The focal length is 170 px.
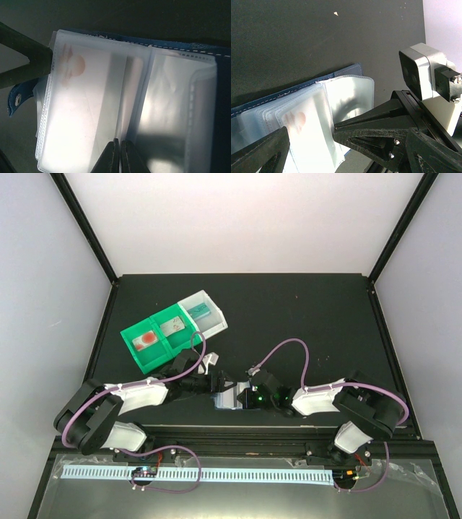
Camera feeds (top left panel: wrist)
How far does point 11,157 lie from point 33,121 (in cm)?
6.8

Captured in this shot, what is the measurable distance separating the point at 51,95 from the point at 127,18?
0.070 m

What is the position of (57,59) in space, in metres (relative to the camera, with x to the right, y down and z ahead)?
(-0.037, -0.017, 0.110)

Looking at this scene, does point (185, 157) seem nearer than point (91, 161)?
Yes

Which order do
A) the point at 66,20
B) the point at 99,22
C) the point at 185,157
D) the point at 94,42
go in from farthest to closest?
1. the point at 66,20
2. the point at 99,22
3. the point at 94,42
4. the point at 185,157

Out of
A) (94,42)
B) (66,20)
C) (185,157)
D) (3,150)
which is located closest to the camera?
(185,157)

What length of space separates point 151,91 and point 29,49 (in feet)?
0.251

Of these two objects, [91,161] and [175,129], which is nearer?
[175,129]

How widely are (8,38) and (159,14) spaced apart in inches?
3.51

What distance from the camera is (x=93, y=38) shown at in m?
0.098

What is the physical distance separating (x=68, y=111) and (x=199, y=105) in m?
0.073

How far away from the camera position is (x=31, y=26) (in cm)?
17.9

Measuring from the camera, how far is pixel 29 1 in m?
0.184

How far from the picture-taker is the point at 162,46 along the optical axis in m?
0.084

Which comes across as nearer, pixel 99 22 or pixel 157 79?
pixel 157 79

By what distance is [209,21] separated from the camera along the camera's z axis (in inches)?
3.04

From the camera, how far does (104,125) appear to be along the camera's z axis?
9.5 centimetres

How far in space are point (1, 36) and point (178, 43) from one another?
0.331 feet

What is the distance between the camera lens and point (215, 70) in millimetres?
72

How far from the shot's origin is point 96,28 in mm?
121

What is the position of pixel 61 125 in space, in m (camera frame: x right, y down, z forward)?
(-0.035, 0.025, 0.109)

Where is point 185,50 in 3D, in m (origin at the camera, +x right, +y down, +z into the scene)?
(0.032, -0.016, 0.078)

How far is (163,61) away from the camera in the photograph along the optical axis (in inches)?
3.21
